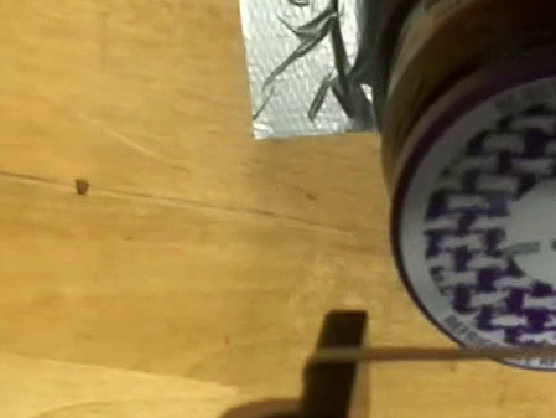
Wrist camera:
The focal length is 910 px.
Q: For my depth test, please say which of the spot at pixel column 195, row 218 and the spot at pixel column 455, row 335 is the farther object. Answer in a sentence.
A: Comparing the spot at pixel column 195, row 218 with the spot at pixel column 455, row 335, the object at greater depth is the spot at pixel column 195, row 218.
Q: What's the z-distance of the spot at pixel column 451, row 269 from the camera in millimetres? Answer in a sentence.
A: The distance between the camera and the spot at pixel column 451, row 269 comes out to 162 mm.
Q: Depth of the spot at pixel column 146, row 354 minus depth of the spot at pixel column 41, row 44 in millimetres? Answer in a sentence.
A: The depth of the spot at pixel column 146, row 354 exceeds that of the spot at pixel column 41, row 44 by 55 mm.
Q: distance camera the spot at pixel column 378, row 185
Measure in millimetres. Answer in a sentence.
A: The spot at pixel column 378, row 185 sits 308 mm from the camera.
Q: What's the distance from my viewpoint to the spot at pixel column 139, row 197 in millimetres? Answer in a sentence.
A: Seen from the camera, the spot at pixel column 139, row 197 lies at a depth of 323 mm.
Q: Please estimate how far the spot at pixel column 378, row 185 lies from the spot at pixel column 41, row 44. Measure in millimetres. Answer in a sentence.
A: The actual distance between the spot at pixel column 378, row 185 and the spot at pixel column 41, row 44 is close to 115 mm.
